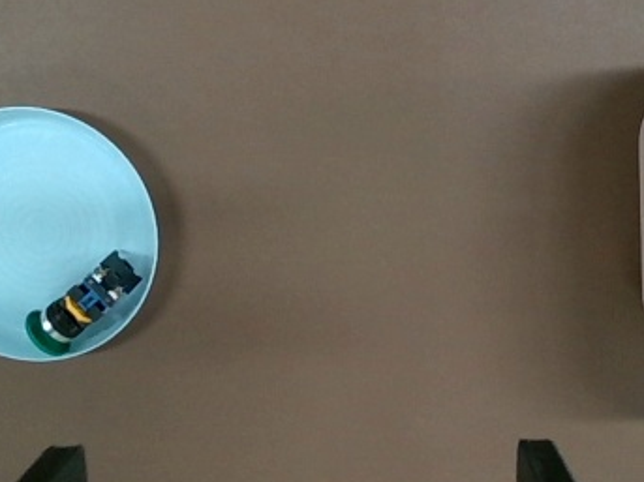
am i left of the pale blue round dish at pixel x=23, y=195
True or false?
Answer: False
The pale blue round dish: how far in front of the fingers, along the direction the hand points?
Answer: Roughly 36.8 cm.
